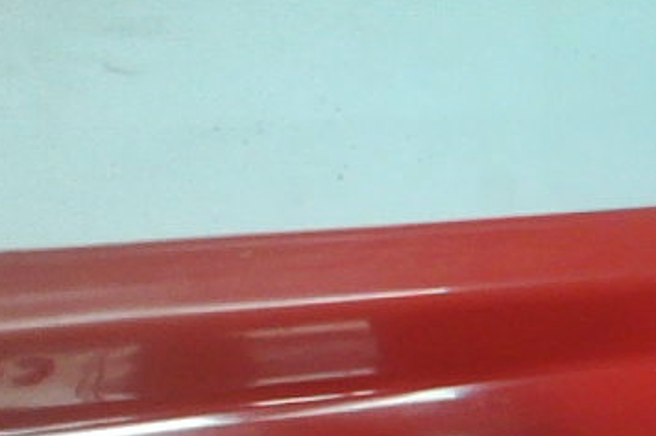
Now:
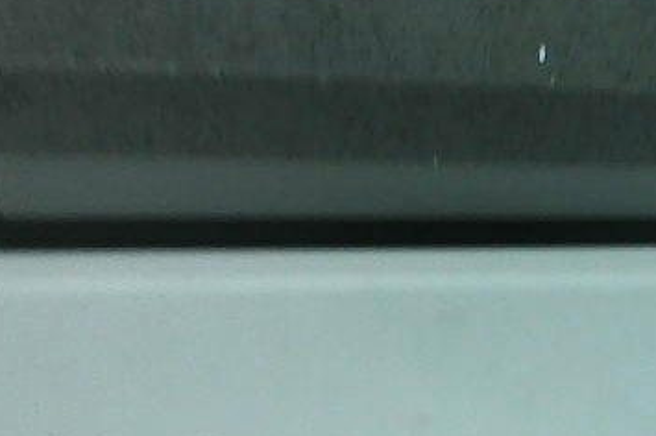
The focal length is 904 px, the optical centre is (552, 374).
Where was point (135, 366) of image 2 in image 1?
out of view
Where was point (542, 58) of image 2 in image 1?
out of view
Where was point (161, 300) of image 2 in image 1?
out of view
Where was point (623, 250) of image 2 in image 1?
out of view
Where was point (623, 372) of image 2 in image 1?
out of view
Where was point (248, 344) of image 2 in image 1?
out of view
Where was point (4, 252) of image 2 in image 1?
out of view
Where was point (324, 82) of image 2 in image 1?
out of view
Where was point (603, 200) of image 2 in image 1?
out of view
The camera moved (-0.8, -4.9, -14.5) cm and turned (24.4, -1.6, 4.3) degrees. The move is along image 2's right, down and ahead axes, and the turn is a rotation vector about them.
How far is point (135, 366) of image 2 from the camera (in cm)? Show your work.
Same point in image 1: out of view, so can't triangulate
Depth: about 35.5 cm
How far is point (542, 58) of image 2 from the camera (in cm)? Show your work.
Same point in image 1: out of view, so can't triangulate
Depth: about 34.4 cm
